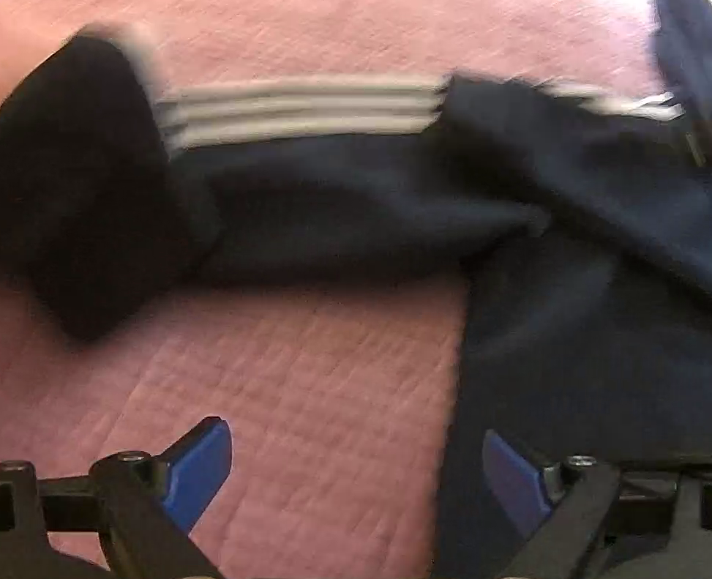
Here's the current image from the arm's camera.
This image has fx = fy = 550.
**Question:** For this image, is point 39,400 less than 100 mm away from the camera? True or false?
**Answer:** False.

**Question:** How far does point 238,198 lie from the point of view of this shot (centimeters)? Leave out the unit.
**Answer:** 27.2

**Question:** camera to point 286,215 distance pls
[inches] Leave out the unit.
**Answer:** 10.6

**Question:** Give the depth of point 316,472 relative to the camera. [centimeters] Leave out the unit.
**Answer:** 21.3

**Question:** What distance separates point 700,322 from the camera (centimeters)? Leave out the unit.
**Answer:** 27.7

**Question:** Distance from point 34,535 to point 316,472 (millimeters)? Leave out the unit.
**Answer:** 155

